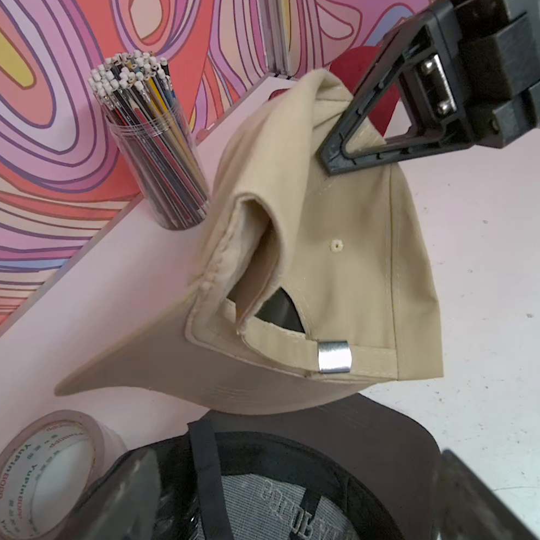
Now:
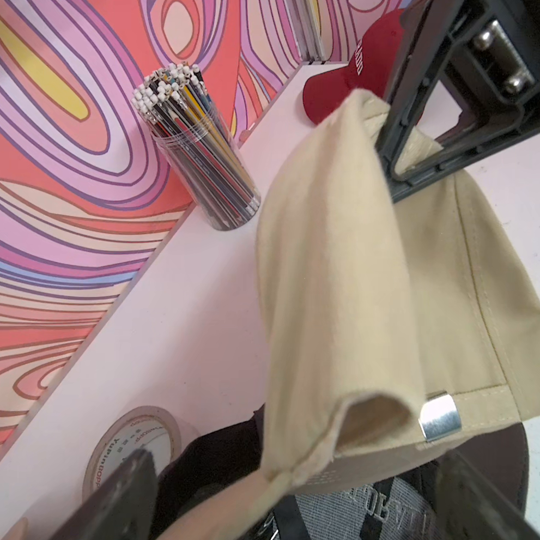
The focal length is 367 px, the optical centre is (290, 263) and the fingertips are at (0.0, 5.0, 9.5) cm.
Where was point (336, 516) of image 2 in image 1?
[261, 533]
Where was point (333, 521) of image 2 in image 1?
[258, 539]
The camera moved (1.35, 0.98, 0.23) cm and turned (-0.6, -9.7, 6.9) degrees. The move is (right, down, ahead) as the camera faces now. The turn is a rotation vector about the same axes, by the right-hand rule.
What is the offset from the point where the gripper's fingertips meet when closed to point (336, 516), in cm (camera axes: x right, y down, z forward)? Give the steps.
Match in image 1: (261, 533)
Lens distortion: small, but non-square pixels can throw off triangulation
Depth by eye ≈ 27.3 cm
Right of the camera ≈ 3.4 cm
Down from the camera ≈ 17.7 cm
From the fingertips = (right, down, depth) - fingertips = (3.4, 17.7, 27.3) - (0.0, 5.0, 9.5) = (3.4, 12.7, 17.8) cm
Between the fingers? no
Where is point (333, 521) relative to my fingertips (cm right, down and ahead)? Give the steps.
Match in image 1: (258, 539)
Lens distortion: small, but non-square pixels can throw off triangulation
Depth by eye ≈ 27.1 cm
Right of the camera ≈ 3.2 cm
Down from the camera ≈ 17.9 cm
From the fingertips = (right, down, depth) - fingertips = (3.2, 17.9, 27.1) - (0.0, 5.0, 9.5) = (3.2, 12.9, 17.6) cm
Between the fingers? no
